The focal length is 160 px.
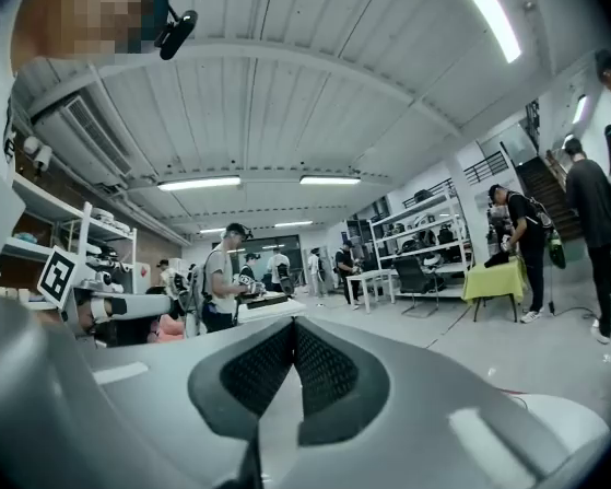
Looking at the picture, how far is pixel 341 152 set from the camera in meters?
2.604

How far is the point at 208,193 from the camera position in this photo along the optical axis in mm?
2957

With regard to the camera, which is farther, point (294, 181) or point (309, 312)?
point (309, 312)

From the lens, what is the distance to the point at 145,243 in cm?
299.7

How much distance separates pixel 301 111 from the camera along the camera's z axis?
1.657 meters

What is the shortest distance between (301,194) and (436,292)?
3.498 metres

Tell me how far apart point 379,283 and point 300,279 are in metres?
3.083

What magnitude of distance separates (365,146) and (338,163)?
23.97 inches

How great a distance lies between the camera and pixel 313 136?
2133 millimetres

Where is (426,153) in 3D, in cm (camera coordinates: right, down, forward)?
(255.3, -184.9, 273.9)

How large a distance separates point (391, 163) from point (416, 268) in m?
2.264

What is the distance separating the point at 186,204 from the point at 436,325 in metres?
5.120

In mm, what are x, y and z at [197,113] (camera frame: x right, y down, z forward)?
(-1196, -1472, 1306)

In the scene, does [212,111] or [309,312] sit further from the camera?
[309,312]

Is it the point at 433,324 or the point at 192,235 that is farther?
the point at 192,235

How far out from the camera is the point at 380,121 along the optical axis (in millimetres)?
1959

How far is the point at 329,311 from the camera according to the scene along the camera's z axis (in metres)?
3.822

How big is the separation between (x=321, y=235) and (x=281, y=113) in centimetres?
466.2

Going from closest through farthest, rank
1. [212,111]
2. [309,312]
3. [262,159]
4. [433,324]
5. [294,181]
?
[212,111], [433,324], [262,159], [294,181], [309,312]

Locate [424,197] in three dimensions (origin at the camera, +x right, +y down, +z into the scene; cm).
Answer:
(229.5, -87.7, 272.9)

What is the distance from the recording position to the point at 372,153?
2.727 metres

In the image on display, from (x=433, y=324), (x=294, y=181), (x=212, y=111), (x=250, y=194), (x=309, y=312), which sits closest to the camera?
(x=212, y=111)

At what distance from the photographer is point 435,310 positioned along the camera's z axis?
2298 mm
